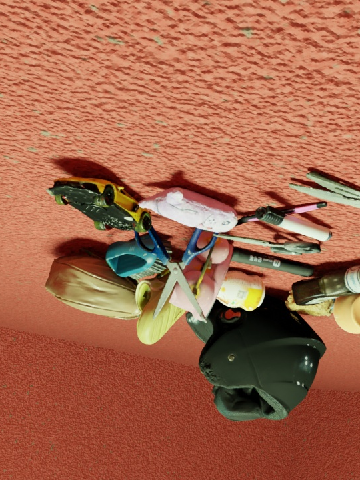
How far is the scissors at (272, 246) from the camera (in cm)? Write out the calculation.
Opposite edges: (216, 236), (320, 247)
Physical size parallel to the image plane ≈ 13.5 cm
Size in the image = sqrt((320 - 216)^2 + (247 - 236)^2) = 105 px
Focal length ≈ 610 px
Depth = focal length * physical size / size in the image = 610 * 13.5 / 105 = 78.4 cm
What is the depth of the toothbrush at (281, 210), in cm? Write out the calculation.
Opposite edges: (238, 220), (327, 203)
Physical size parallel to the image plane ≈ 10.9 cm
Size in the image = sqrt((327 - 238)^2 + (220 - 203)^2) = 91 px
Depth = focal length * physical size / size in the image = 610 * 10.9 / 91 = 73.1 cm
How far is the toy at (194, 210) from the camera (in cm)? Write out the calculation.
Opposite edges: (153, 195), (235, 225)
Physical size parallel to the image plane ≈ 10.0 cm
Size in the image = sqrt((235 - 153)^2 + (225 - 195)^2) = 87 px
Depth = focal length * physical size / size in the image = 610 * 10.0 / 87 = 70.1 cm
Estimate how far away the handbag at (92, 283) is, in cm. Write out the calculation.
Opposite edges: (46, 280), (140, 312)
Physical size parallel to the image plane ≈ 16.8 cm
Size in the image = sqrt((140 - 46)^2 + (312 - 280)^2) = 99 px
Depth = focal length * physical size / size in the image = 610 * 16.8 / 99 = 103.5 cm
